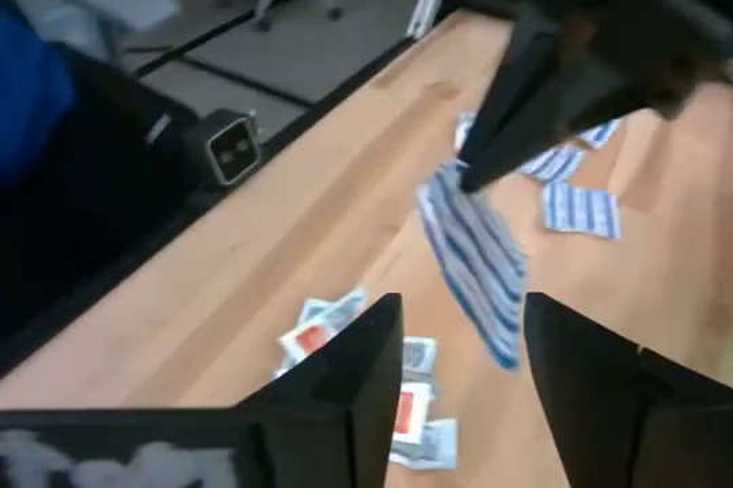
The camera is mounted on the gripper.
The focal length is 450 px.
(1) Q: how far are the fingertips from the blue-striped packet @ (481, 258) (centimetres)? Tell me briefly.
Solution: Around 3.8 cm to the blue-striped packet @ (481, 258).
